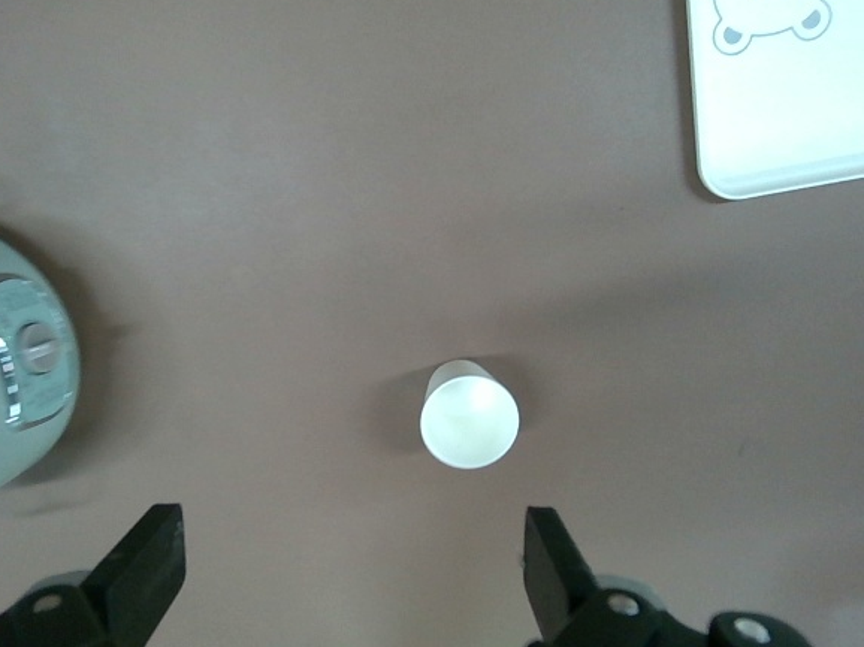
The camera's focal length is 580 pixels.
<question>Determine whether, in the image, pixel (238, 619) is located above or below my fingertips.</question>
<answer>Below</answer>
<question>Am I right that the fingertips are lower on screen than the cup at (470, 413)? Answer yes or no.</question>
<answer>Yes</answer>
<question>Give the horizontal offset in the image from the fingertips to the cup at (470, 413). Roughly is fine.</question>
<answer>Right: 3 inches</answer>
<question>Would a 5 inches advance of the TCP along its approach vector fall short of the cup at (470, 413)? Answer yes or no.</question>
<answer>Yes</answer>
